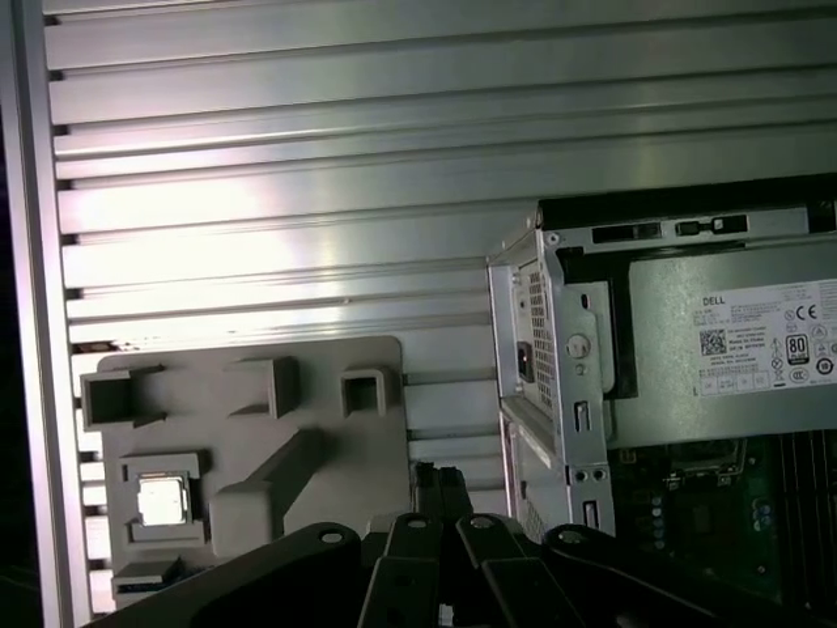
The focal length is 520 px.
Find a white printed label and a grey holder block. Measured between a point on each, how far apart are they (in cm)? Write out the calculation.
White printed label: pixel (765, 339), depth ≈ 20.9 cm
Grey holder block: pixel (109, 393), depth ≈ 34.8 cm
Offset across the image ≈ 35.3 cm
Depth offset = 34.8 − 20.9 = 13.9 cm
Distance = √(offset across the image² + depth offset²) = √(35.3² + 13.9²) = 37.9 cm
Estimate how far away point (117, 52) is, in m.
0.373
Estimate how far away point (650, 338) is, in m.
0.209
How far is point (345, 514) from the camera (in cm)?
36.7
